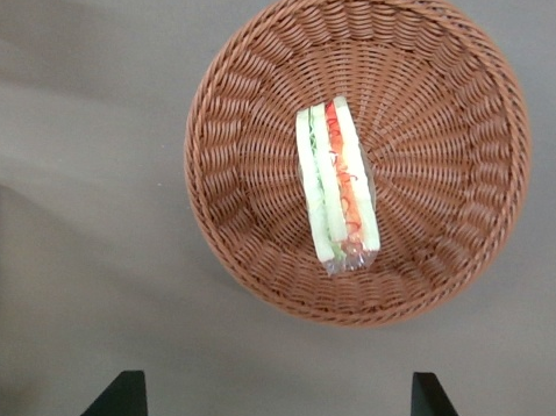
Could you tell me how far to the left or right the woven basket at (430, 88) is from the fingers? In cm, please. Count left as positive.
-11.7

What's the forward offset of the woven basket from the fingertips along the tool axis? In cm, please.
26.9

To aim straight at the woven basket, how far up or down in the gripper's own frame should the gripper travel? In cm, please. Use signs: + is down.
-14.1

